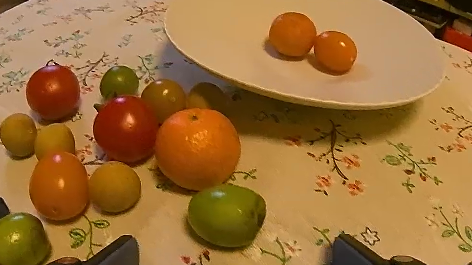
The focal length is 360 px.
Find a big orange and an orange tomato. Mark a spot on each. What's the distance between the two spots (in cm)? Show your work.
Big orange: pixel (196, 143), depth ≈ 16.3 cm
Orange tomato: pixel (60, 178), depth ≈ 15.6 cm
Difference across the image ≈ 6.7 cm
Depth difference = 16.3 - 15.6 = 0.7 cm
Distance = √(difference across the image² + depth difference²) = √(6.7² + 0.7²) = 6.7 cm
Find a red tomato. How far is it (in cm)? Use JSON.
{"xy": [52, 87], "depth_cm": 20.8}
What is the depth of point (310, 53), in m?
0.275
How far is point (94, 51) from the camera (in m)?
0.288
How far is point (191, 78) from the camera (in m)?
0.251
